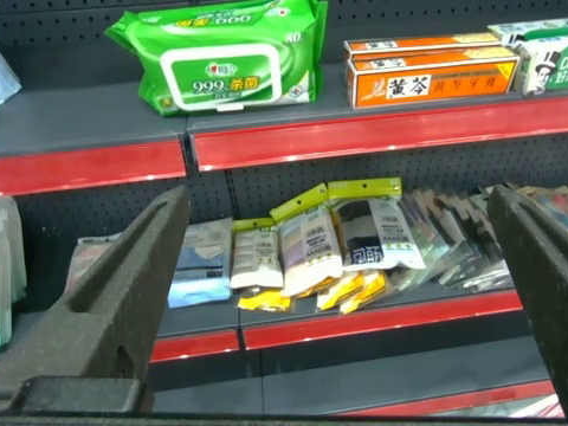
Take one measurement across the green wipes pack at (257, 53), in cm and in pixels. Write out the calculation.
Physical size ≈ 18.1 cm
Endpoints: (143, 64), (321, 47)
Size in pixels = sqrt((321 - 143)^2 + (64 - 47)^2) = 179 px
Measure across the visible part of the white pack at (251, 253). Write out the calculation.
Physical size ≈ 8.7 cm
Endpoints: (233, 253), (277, 253)
Size in pixels = 277 - 233 = 44 px
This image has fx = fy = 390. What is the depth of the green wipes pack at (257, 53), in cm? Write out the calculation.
Distance = focal length * physical size / size in pixels = 390 * 18.1 / 179 = 39.4 cm
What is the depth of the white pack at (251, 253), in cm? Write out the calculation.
Distance = focal length * physical size / size in pixels = 390 * 8.7 / 44 = 77.1 cm
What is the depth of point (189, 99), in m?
0.420
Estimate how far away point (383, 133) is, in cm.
43.8
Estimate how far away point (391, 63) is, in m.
0.419
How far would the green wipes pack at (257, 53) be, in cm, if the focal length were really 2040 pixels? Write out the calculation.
Distance = focal length * physical size / size in pixels = 2040 * 18.1 / 179 = 206.3 cm
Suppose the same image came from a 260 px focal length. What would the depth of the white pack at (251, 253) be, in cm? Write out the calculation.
Distance = focal length * physical size / size in pixels = 260 * 8.7 / 44 = 51.4 cm
